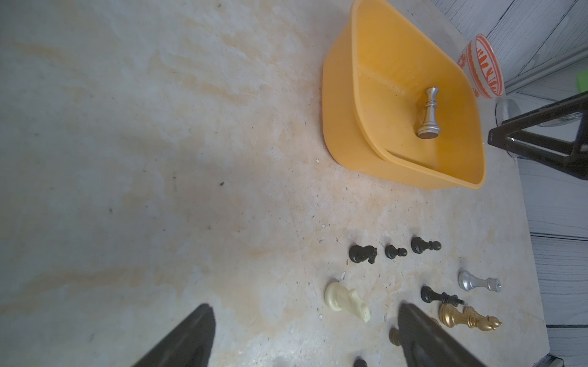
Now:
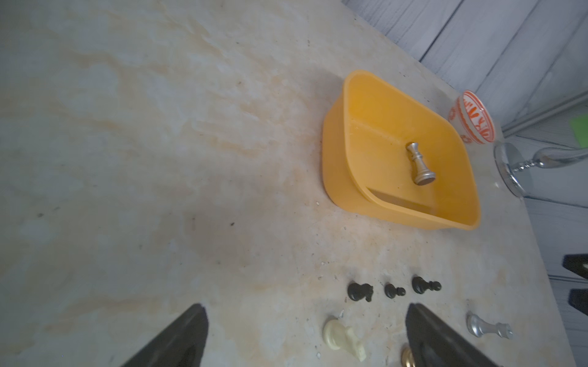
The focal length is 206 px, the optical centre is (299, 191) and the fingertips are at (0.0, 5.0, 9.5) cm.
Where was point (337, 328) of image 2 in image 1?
[340, 291]
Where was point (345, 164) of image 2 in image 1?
[354, 113]
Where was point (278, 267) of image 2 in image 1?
[276, 231]
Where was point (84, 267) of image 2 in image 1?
[42, 236]
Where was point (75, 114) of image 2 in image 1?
out of view
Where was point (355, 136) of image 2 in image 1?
[363, 81]
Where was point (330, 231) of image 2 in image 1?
[331, 191]
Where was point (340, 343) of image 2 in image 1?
[343, 305]
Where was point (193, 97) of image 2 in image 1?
[160, 20]
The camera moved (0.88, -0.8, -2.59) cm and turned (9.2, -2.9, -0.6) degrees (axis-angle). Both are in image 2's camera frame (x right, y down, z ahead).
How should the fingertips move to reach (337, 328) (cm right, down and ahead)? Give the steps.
Match in image 1: (340, 291)
Lens distortion: small
With the camera's turn undone = (340, 291) rotated by (-9.2, 2.9, 0.6) degrees = (354, 338)
Parallax in x = 354 - 337 = 17 px
Pixels from centre = 354 - 299 = 55 px
Depth = (focal length · move right - pixels from centre · move ahead) / parallax = (206 · 0.88 - 55 · (-2.59)) / 17 = (181.28 - (-142.45)) / 17 = 323.73 / 17 = 19.0 cm
Right of the camera ≈ 3.5 cm
Down from the camera ≈ 11.8 cm
Offset = (right, down, depth) - fingertips = (3.5, 11.8, 19.0) - (0.0, 5.0, 9.5) = (3.5, 6.8, 9.5) cm
Between the fingers? no
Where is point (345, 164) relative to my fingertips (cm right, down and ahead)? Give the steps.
Match in image 1: (354, 113)
Lens distortion: small
With the camera's turn undone = (354, 113) rotated by (-9.2, 2.9, 0.6) degrees = (363, 149)
Parallax in x = 363 - 345 = 18 px
Pixels from centre = 363 - 299 = 64 px
Depth = (focal length · move right - pixels from centre · move ahead) / parallax = (206 · 0.88 - 64 · (-2.59)) / 18 = (181.28 - (-165.76)) / 18 = 347.04 / 18 = 19.3 cm
Right of the camera ≈ 4.3 cm
Down from the camera ≈ -2.3 cm
Offset = (right, down, depth) - fingertips = (4.3, -2.3, 19.3) - (0.0, 5.0, 9.5) = (4.3, -7.3, 9.8) cm
Between the fingers? no
